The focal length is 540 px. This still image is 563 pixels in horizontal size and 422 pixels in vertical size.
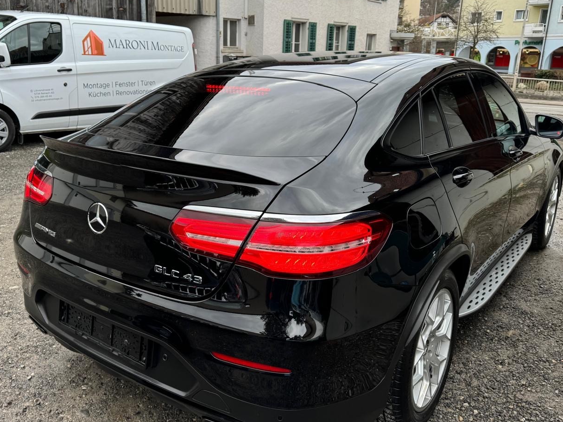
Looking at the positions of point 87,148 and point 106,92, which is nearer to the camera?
point 87,148

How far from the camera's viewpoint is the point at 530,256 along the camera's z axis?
15.7ft

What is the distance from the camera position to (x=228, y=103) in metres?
2.55

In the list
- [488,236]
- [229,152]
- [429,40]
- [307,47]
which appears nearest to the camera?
[229,152]

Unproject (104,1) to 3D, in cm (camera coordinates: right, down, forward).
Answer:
(-421, -501, 1271)

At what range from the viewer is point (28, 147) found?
870cm

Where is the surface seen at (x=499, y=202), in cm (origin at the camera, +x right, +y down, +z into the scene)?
(124, -5, 318)

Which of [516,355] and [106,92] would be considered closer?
[516,355]

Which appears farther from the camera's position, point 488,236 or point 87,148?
point 488,236

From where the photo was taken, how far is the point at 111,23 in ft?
29.9

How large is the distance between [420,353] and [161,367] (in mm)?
1094

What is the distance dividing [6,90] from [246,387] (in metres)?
7.74

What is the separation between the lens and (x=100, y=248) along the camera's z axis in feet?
6.78

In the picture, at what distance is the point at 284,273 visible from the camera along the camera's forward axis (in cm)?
176

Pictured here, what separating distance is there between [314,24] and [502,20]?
3609cm

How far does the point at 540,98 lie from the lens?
95.2ft

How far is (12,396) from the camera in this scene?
2.59 m

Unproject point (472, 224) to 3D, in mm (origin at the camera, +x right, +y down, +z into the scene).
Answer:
(940, 69, 2736)

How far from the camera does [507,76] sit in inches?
1409

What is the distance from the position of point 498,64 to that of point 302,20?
39.5m

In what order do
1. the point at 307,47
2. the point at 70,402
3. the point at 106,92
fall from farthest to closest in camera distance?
1. the point at 307,47
2. the point at 106,92
3. the point at 70,402

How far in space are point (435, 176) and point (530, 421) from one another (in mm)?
1247

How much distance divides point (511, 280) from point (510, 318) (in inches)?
27.3
